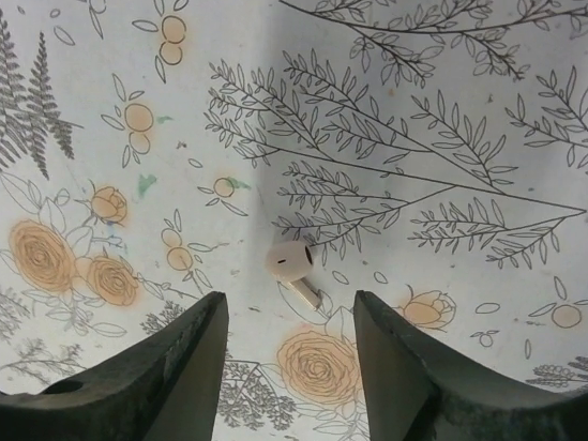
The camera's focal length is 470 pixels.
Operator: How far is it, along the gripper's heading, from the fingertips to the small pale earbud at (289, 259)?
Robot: Approx. 0.03 metres
